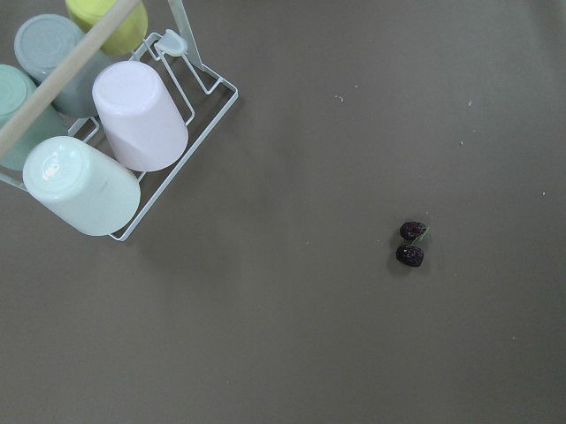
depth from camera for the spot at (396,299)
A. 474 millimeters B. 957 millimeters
A. 474 millimeters
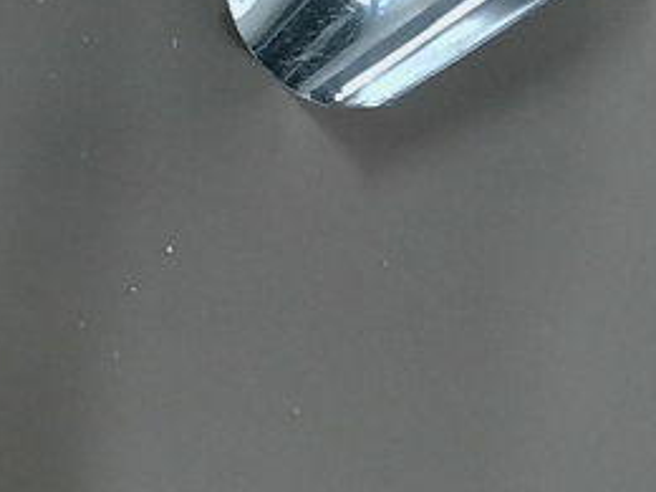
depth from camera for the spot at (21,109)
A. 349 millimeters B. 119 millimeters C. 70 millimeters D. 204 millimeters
A. 349 millimeters
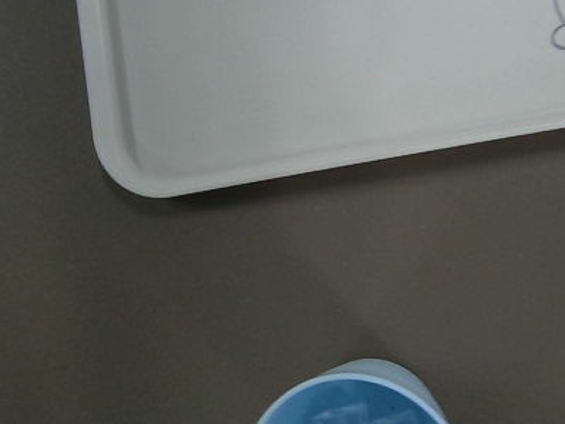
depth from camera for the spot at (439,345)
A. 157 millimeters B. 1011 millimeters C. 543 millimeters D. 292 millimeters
D. 292 millimeters
